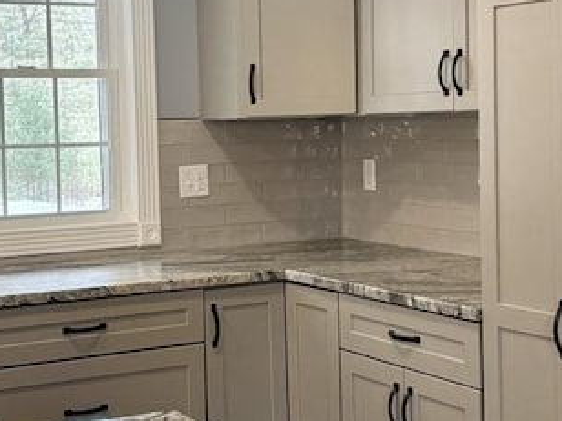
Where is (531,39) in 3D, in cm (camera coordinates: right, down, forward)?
(60, -41, 264)

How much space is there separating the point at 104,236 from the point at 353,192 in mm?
1017

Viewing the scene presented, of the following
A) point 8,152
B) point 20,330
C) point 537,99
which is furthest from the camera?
point 8,152

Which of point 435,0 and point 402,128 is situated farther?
point 402,128

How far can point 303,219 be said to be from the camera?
4342 mm

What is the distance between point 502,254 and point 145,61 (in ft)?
5.72

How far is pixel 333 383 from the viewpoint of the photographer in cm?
346

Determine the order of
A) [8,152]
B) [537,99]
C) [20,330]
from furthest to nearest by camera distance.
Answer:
1. [8,152]
2. [20,330]
3. [537,99]

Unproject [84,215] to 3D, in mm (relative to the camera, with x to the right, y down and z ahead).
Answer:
(-724, 20, 4004)

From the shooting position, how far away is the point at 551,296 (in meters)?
2.63

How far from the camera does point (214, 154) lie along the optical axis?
4.16 meters

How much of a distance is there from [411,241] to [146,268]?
1.00 metres

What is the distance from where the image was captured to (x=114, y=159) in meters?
4.06

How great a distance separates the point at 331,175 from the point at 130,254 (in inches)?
35.2

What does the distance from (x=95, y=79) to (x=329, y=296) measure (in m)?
1.28

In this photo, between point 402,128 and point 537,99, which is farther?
point 402,128

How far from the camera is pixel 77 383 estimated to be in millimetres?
3287

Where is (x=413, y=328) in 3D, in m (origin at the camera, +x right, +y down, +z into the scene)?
(0.37, 0.33, 3.10)

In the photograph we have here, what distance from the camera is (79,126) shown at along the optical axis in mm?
4013

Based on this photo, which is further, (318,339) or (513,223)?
(318,339)

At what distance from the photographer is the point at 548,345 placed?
8.69ft

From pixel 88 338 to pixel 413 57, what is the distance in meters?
1.35

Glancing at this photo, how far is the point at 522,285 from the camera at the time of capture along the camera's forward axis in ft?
8.91
